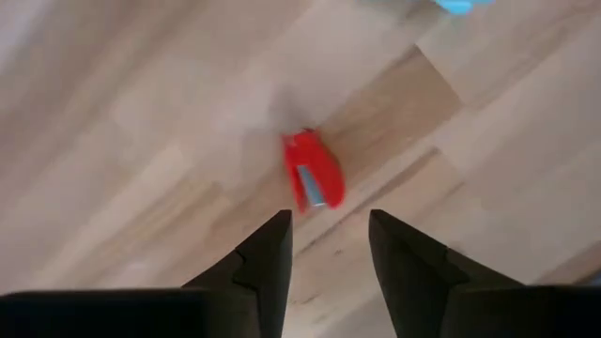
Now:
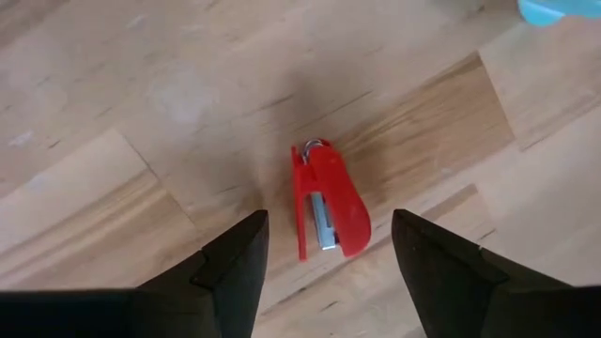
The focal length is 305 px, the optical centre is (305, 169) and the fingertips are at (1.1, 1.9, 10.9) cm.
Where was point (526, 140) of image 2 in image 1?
[475, 105]
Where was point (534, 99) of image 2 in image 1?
[475, 71]
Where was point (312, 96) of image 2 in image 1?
[294, 100]
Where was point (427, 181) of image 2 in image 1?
[396, 148]
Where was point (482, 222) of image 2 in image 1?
[450, 176]
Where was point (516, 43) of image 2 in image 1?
[446, 32]
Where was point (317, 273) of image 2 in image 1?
[322, 230]
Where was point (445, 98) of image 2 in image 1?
[397, 83]
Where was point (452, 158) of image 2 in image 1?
[413, 128]
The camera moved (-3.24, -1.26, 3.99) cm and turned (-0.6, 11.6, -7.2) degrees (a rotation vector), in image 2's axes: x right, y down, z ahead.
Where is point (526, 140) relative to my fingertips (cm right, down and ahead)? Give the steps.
Same point in image 1: (475, 105)
Lens distortion: small
Corrected for the turn = (475, 105) rotated by (0.6, -11.6, 7.2) degrees = (408, 124)
Parallax in x = 408 - 526 = -118 px
Pixels from centre = 408 - 305 = 103 px
Depth = (focal length * move right - pixels from centre * move ahead) / parallax = (305 * (-3.24) - 103 * 3.99) / (-118) = (-988.2 - 410.97) / (-118) = -1399.17 / (-118) = 11.9 cm
Right of the camera = (x - centre x) * depth / focal length = (526 - 305) * 11.9 / 305 = 8.6 cm
Down from the camera = (y - centre y) * depth / focal length = (140 - 169) * 11.9 / 305 = -1.1 cm
Offset = (right, down, depth) - fingertips = (8.6, -1.1, 11.9) - (1.1, 1.9, 10.9) = (7.5, -3.0, 1.0) cm
Between the fingers? no
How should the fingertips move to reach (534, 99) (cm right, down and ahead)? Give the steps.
Same point in image 1: (475, 71)
Lens distortion: small
Corrected for the turn = (475, 71) rotated by (0.6, -11.6, 7.2) degrees = (412, 93)
Parallax in x = 412 - 534 = -122 px
Pixels from centre = 412 - 305 = 107 px
Depth = (focal length * move right - pixels from centre * move ahead) / parallax = (305 * (-3.24) - 107 * 3.99) / (-122) = (-988.2 - 426.93) / (-122) = -1415.13 / (-122) = 11.6 cm
Right of the camera = (x - centre x) * depth / focal length = (534 - 305) * 11.6 / 305 = 8.7 cm
Down from the camera = (y - centre y) * depth / focal length = (99 - 169) * 11.6 / 305 = -2.7 cm
Offset = (right, down, depth) - fingertips = (8.7, -2.7, 11.6) - (1.1, 1.9, 10.9) = (7.6, -4.6, 0.7) cm
Between the fingers? no
